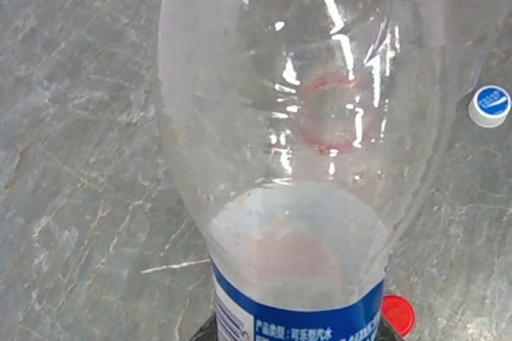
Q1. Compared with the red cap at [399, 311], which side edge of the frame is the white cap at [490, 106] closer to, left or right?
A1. right

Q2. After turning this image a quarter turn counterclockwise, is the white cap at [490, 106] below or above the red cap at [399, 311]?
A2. above

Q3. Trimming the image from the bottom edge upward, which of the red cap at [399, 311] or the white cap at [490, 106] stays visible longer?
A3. the white cap

